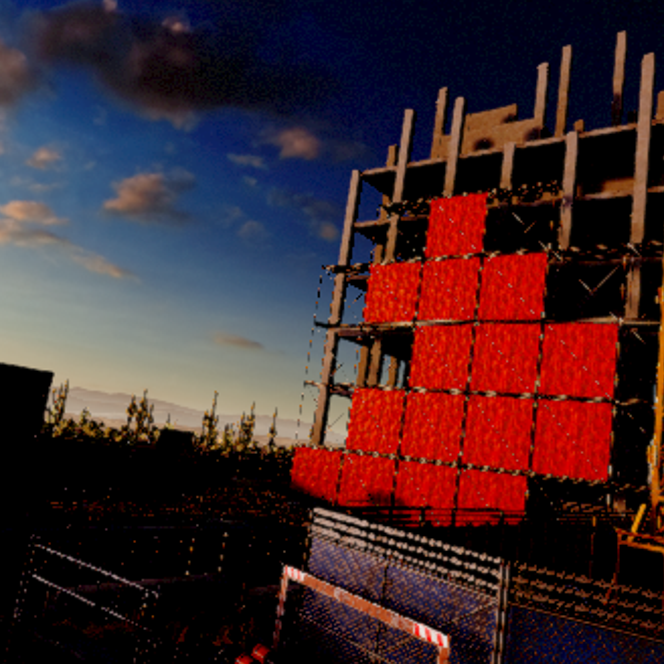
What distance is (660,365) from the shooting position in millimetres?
19249

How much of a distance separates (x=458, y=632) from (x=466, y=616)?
10.6 inches

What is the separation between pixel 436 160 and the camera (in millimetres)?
43320

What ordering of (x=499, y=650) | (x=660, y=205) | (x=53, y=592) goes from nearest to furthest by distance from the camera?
(x=499, y=650)
(x=53, y=592)
(x=660, y=205)

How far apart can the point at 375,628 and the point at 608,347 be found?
1046 inches

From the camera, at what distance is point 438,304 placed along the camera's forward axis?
124ft

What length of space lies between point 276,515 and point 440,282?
16.9 metres

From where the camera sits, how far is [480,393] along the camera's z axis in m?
35.3

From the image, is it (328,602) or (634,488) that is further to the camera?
(634,488)

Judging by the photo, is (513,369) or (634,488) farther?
(513,369)

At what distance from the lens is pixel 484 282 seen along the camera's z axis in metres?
36.3

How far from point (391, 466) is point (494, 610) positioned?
102 ft

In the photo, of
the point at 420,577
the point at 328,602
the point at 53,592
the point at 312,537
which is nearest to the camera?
the point at 420,577

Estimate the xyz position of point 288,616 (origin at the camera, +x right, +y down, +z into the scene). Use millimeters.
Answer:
(-773, 5556, 12719)

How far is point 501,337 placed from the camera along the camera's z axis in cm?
3485

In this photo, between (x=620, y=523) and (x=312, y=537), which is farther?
(x=620, y=523)

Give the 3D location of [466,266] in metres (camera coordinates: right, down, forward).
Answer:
(8.06, -3.86, 37.29)

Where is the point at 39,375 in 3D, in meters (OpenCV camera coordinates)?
(-11.04, 1.67, 25.97)

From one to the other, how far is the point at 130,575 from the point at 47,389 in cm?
801

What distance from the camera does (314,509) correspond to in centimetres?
993

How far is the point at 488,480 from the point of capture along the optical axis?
33378mm

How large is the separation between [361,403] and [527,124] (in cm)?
2254

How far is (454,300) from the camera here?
37.3 metres
